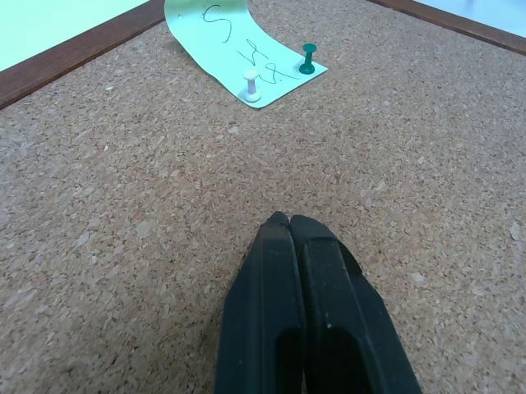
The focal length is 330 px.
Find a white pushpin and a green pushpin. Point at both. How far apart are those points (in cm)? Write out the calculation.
White pushpin: at (251, 84), depth ≈ 13.9 cm
Green pushpin: at (308, 60), depth ≈ 15.6 cm
Difference across the image ≈ 3.3 cm
Depth difference = 15.6 − 13.9 = 1.7 cm
Straight-line distance = √(difference across the image² + depth difference²) = √(3.3² + 1.7²) = 3.7 cm
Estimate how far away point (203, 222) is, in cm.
10.5
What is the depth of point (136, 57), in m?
0.153
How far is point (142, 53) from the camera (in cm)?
15.5
